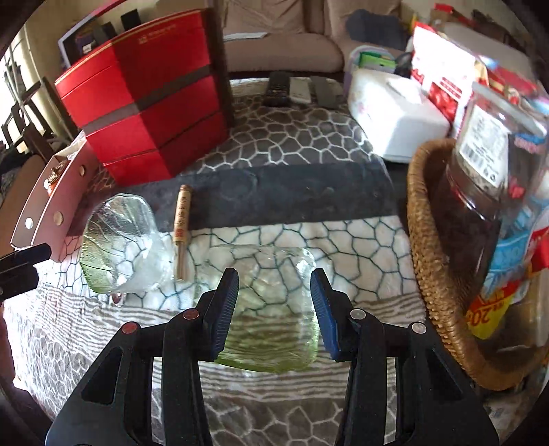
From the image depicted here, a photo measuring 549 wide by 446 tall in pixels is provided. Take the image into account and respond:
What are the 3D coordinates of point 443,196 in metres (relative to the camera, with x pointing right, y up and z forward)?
(0.176, 0.026, 0.165)

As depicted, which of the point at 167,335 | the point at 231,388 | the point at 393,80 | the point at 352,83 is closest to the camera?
the point at 167,335

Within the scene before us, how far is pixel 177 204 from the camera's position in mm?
238

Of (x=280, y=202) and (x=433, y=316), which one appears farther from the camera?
(x=280, y=202)

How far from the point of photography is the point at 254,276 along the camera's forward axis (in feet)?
0.658

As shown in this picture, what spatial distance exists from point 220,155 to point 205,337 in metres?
0.277

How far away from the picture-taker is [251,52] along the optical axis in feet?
2.482

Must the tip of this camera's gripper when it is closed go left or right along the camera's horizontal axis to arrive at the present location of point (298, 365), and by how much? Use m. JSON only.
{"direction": "right", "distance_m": 0.020}

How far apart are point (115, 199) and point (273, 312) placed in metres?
0.189

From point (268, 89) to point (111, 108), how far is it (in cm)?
31.3

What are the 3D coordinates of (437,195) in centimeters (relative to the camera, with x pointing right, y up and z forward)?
(17.6, 2.7, 17.5)

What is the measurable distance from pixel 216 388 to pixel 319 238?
0.601ft

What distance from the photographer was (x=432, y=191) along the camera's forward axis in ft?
0.608

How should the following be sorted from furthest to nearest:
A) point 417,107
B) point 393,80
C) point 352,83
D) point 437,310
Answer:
point 352,83 → point 393,80 → point 417,107 → point 437,310

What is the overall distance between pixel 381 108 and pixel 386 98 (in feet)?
0.054

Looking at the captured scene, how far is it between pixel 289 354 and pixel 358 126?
32.9cm

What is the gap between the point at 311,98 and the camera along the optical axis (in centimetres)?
36.8

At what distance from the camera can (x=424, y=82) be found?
0.774 ft

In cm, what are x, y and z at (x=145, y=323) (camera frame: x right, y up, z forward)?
(-13.3, -10.7, 17.4)

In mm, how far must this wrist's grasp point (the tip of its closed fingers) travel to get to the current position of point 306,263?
82

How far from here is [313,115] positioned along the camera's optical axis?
33.7cm

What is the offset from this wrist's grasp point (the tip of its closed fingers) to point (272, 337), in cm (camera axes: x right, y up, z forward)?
(-0.2, -6.7, 3.9)

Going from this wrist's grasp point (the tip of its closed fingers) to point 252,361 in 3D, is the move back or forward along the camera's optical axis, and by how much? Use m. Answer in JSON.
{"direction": "forward", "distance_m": 0.021}

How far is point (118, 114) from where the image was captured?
0.176 m

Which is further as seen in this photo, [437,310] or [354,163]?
[354,163]

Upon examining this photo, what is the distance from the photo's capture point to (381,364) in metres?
0.050

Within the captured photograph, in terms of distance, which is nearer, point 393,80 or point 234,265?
point 234,265
